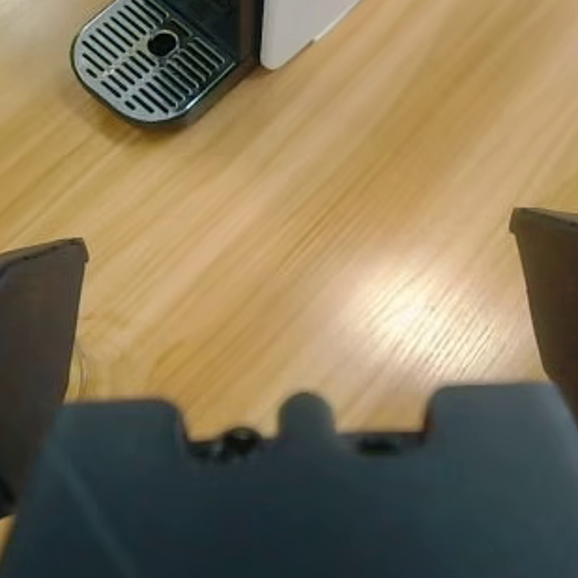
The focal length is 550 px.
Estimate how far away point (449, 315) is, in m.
0.343
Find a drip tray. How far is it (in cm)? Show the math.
Position in the image: (141, 58)
Opposite edges: (94, 18), (197, 105)
Apparent size = √((197 − 94)² + (105 − 18)²) = 135 px
Real size ≈ 8.3 cm
Depth = focal length × real size ÷ apparent size = 550 × 8.3 ÷ 135 = 33.8 cm
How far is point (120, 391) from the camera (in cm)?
31.1
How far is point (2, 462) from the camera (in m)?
0.085
